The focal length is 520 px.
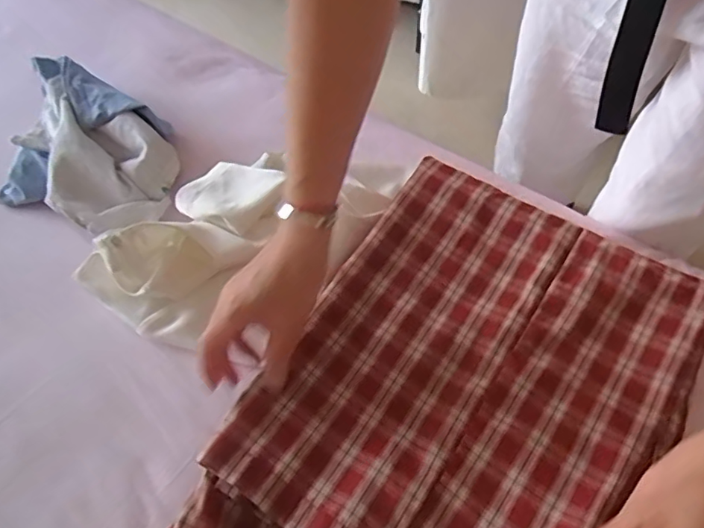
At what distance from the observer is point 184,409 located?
475mm

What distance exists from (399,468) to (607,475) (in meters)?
0.162

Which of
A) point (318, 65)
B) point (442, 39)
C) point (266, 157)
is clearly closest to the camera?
point (318, 65)

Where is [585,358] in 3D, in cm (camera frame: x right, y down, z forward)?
(21.4, 8.6, 46.1)

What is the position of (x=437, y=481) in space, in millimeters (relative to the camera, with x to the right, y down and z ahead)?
(68, 171, 404)

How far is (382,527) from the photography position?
1.260ft

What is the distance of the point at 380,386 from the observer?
45.9 centimetres

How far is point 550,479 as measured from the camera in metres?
0.398

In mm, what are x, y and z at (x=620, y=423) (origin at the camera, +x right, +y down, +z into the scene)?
(225, 133, 420)

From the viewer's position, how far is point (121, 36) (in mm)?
780

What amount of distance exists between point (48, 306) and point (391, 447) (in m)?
0.370

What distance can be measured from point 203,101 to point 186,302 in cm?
31.1

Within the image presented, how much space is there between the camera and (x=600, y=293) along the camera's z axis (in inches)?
19.11

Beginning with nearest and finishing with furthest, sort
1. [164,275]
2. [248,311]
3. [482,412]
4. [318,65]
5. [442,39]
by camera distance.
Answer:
[318,65]
[248,311]
[482,412]
[164,275]
[442,39]

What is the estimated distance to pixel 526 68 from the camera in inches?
25.69

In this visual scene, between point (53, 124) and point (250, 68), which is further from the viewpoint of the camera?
point (250, 68)

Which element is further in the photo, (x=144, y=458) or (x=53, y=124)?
(x=53, y=124)

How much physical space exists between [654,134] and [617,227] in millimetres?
104

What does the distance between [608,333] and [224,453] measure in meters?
0.353

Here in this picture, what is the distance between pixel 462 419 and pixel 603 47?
42.0 centimetres

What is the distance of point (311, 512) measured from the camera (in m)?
0.394

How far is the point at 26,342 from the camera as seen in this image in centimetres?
51.5

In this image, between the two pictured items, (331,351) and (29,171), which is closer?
(331,351)
